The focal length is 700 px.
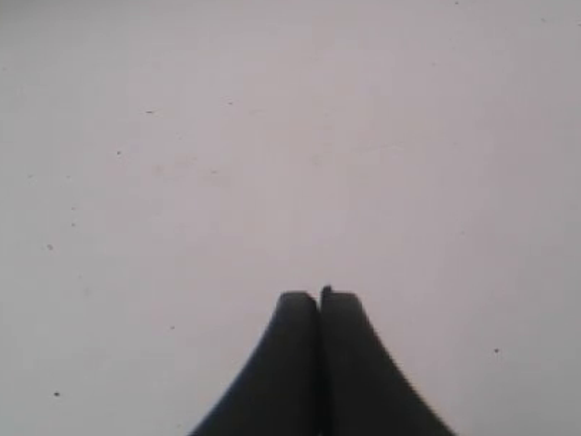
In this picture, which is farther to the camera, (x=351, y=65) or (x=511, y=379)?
(x=351, y=65)

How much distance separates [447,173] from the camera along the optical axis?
0.315m

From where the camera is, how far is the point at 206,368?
0.867 ft

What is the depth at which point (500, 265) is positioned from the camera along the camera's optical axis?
0.279m

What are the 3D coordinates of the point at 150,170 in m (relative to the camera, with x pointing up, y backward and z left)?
(0.023, -0.337, 0.067)

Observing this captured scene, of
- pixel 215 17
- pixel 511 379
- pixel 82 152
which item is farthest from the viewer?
pixel 215 17

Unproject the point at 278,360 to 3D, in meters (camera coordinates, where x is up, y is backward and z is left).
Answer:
(-0.018, -0.094, 0.002)

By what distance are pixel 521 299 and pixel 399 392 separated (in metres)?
0.195

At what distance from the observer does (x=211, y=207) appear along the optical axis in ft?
1.039

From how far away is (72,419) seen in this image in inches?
10.13

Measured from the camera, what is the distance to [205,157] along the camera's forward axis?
1.113 feet

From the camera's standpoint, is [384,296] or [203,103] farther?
[203,103]

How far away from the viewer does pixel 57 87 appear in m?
0.390

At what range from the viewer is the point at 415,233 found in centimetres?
29.4

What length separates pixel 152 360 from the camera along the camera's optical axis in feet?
0.883

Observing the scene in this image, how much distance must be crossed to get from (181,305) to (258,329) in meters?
0.034

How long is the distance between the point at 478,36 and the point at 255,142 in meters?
0.143

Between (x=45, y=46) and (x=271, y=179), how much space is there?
0.613 ft

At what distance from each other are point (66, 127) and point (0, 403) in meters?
0.152

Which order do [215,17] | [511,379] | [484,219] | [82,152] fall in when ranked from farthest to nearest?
[215,17], [82,152], [484,219], [511,379]

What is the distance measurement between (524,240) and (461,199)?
0.033 m

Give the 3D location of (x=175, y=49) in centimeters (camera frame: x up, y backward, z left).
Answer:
(9.8, -40.4, 6.7)

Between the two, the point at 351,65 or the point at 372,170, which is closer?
the point at 372,170
